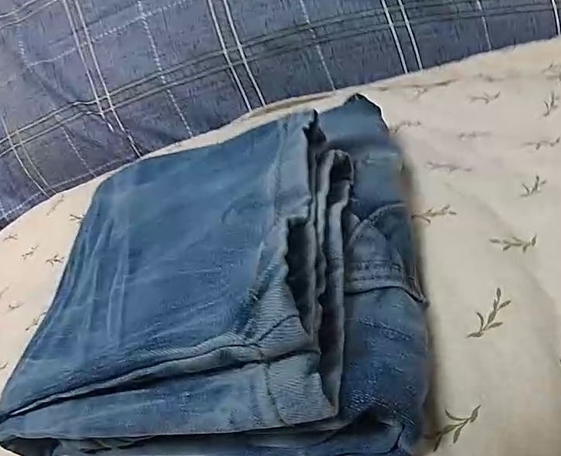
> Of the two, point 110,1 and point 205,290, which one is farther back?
Point 110,1.
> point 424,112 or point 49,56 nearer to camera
Point 424,112.
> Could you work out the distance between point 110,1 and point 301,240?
~41 cm.
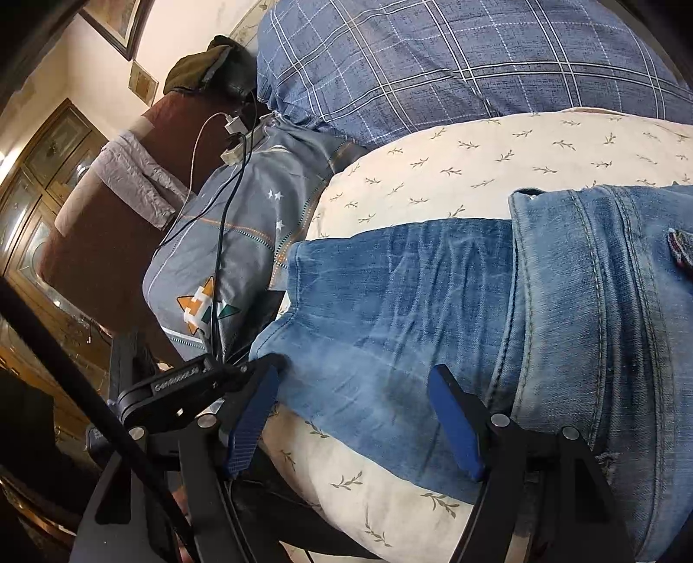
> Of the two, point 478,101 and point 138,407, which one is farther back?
Point 478,101.
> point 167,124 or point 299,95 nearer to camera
Point 299,95.
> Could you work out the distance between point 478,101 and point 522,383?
~38 cm.
